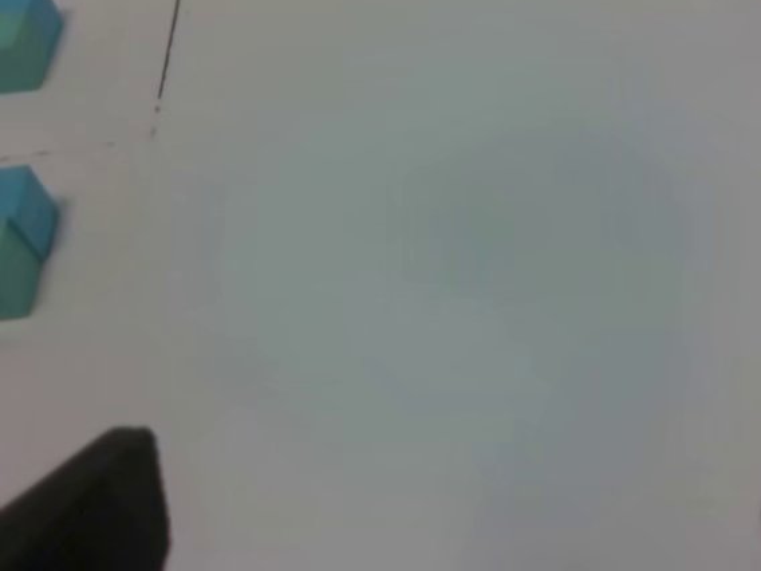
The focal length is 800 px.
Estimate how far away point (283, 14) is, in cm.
61.0
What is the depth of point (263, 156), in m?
0.52
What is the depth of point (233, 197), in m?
0.50
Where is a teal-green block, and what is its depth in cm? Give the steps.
Pixel: (24, 262)
Endpoints: (20, 237), (20, 316)
Span in pixels = 316 - 237 = 79 px
Real span: about 4.4 cm
Depth = focal length * real span / span in pixels = 800 * 4.4 / 79 = 44.6 cm
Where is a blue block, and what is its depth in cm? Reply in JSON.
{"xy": [28, 205], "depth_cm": 46.6}
